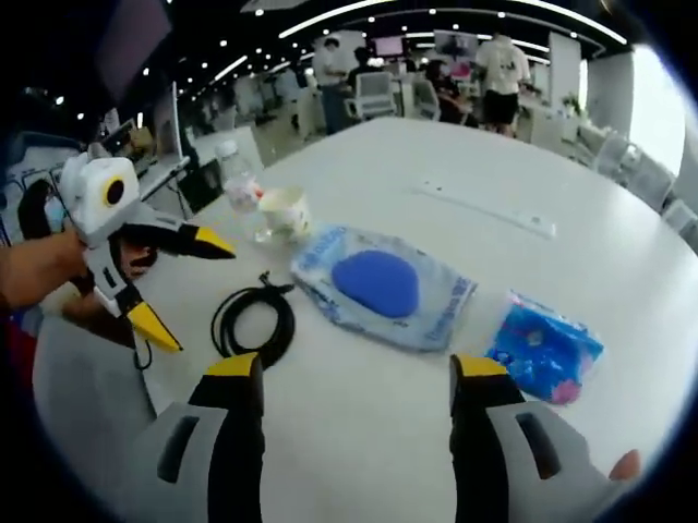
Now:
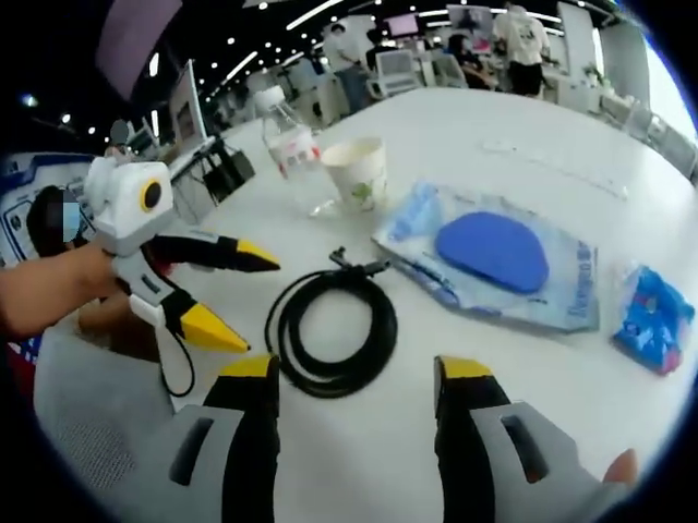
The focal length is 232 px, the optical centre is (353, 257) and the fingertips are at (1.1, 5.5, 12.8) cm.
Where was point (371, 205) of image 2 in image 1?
[294, 239]
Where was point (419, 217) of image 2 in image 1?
[325, 252]
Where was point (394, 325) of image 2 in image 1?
[292, 328]
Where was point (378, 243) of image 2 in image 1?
[291, 271]
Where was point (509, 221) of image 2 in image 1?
[397, 259]
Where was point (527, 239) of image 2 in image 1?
[406, 275]
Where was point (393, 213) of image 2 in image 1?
[305, 248]
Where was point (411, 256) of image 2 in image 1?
[312, 282]
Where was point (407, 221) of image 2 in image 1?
[315, 255]
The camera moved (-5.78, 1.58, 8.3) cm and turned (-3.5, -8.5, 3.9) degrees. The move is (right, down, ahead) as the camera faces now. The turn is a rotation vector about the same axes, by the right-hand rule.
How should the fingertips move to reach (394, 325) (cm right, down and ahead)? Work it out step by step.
Match in image 1: (292, 328)
Lens distortion: too large to triangulate
Depth by eye ≈ 16.7 cm
Right of the camera ≈ 3.0 cm
Down from the camera ≈ 5.1 cm
Offset = (right, down, depth) − fingertips = (3.0, 5.1, 16.7) − (1.1, 5.5, 12.8) = (1.9, -0.4, 3.9) cm
Would closing now pinch that exact spot? no
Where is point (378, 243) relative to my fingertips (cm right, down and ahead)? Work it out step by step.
Match in image 1: (291, 271)
Lens distortion: small
Corrected for the turn = (291, 271) rotated by (3.5, 8.5, -3.9) degrees = (327, 260)
Shift in x = 327 − 378 = -51 px
Pixels from centre = 327 − 353 = -26 px
Depth = (focal length × move right − pixels from centre × move ahead) / shift = (232 × (-5.78) − (-26) × 8.3) / (-51) = (-1340.96 − (-215.8)) / (-51) = -1125.16 / (-51) = 22.1 cm
Right of the camera = (x − centre x) × depth / focal length = (378 − 353) × 22.1 / 232 = 2.4 cm
Down from the camera = (y − centre y) × depth / focal length = (243 − 257) × 22.1 / 232 = -1.3 cm
Offset = (right, down, depth) − fingertips = (2.4, -1.3, 22.1) − (1.1, 5.5, 12.8) = (1.3, -6.8, 9.3) cm
Would closing now pinch that exact spot? no
